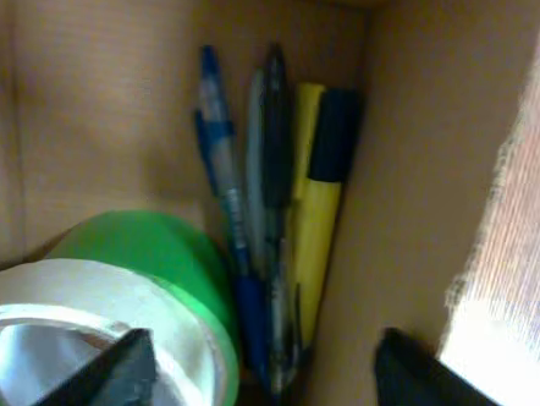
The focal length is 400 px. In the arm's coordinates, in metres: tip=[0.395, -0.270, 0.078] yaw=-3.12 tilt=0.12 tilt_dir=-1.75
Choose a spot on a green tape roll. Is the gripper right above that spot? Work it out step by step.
Green tape roll: pixel (155, 251)
Where the gripper would land: (266, 240)
Error right in the picture ≈ -0.039 m
Error up in the picture ≈ 0.003 m
Picture right, in the arm's axes = (cos(yaw), sin(yaw)) = (cos(-3.12), sin(-3.12)) = (-1.000, -0.022)
Picture up, in the arm's axes = (-sin(yaw), cos(yaw)) = (0.022, -1.000)
Move = error right * picture right + error up * picture up = -0.039 * (-1.000, -0.022) + 0.003 * (0.022, -1.000) = (0.039, -0.002) m
Goal = tip + move = (0.395, -0.270) + (0.039, -0.002) = (0.434, -0.272) m
Distance to move = sqrt(0.039^2 + (-0.002)^2) = 0.039 m
Lined up (within 0.02 m)? 0.039 >= 0.02, so no
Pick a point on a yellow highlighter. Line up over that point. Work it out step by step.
Yellow highlighter: pixel (318, 208)
Where the gripper would land: (266, 240)
Error right in the picture ≈ 0.019 m
Error up in the picture ≈ 0.015 m
Picture right, in the arm's axes = (cos(yaw), sin(yaw)) = (cos(-3.12), sin(-3.12)) = (-1.000, -0.022)
Picture up, in the arm's axes = (-sin(yaw), cos(yaw)) = (0.022, -1.000)
Move = error right * picture right + error up * picture up = 0.019 * (-1.000, -0.022) + 0.015 * (0.022, -1.000) = (-0.019, -0.015) m
Goal = tip + move = (0.395, -0.270) + (-0.019, -0.015) = (0.376, -0.285) m
Distance to move = sqrt((-0.019)^2 + (-0.015)^2) = 0.024 m
Lined up already (within 0.02 m)? 0.024 >= 0.02, so no
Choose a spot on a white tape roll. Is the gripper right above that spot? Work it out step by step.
White tape roll: pixel (39, 318)
Where the gripper would land: (266, 240)
Error right in the picture ≈ -0.057 m
Error up in the picture ≈ 0.004 m
Picture right, in the arm's axes = (cos(yaw), sin(yaw)) = (cos(-3.12), sin(-3.12)) = (-1.000, -0.022)
Picture up, in the arm's axes = (-sin(yaw), cos(yaw)) = (0.022, -1.000)
Move = error right * picture right + error up * picture up = -0.057 * (-1.000, -0.022) + 0.004 * (0.022, -1.000) = (0.057, -0.003) m
Goal = tip + move = (0.395, -0.270) + (0.057, -0.003) = (0.452, -0.273) m
Distance to move = sqrt(0.057^2 + (-0.003)^2) = 0.057 m
Lined up (within 0.02 m)? 0.057 >= 0.02, so no
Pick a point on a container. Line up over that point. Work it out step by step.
Container: pixel (100, 122)
Where the gripper would land: (266, 240)
Error right in the picture ≈ -0.067 m
Error up in the picture ≈ 0.042 m
Picture right, in the arm's axes = (cos(yaw), sin(yaw)) = (cos(-3.12), sin(-3.12)) = (-1.000, -0.022)
Picture up, in the arm's axes = (-sin(yaw), cos(yaw)) = (0.022, -1.000)
Move = error right * picture right + error up * picture up = -0.067 * (-1.000, -0.022) + 0.042 * (0.022, -1.000) = (0.068, -0.041) m
Goal = tip + move = (0.395, -0.270) + (0.068, -0.041) = (0.463, -0.311) m
Distance to move = sqrt(0.068^2 + (-0.041)^2) = 0.079 m
Lined up already (within 0.02 m)? 0.079 >= 0.02, so no
